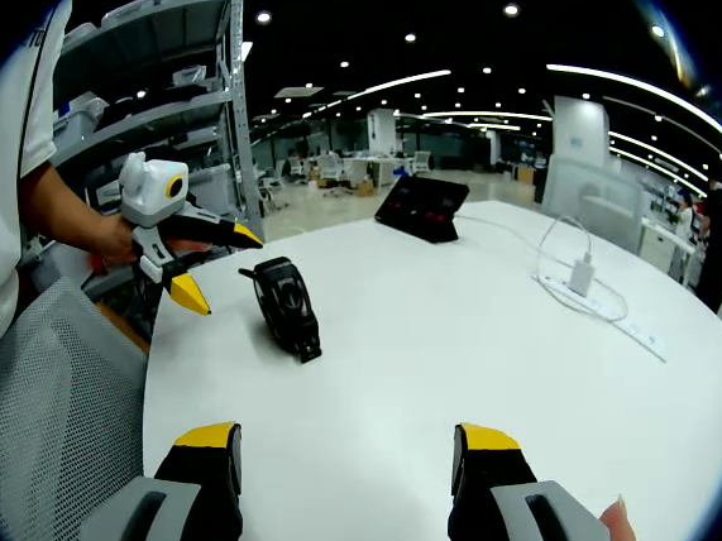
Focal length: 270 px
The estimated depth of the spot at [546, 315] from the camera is 0.30 m.
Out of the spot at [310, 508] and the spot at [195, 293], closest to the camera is the spot at [310, 508].
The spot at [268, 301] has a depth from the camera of 0.26 m.
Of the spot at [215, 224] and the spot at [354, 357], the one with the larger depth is the spot at [215, 224].
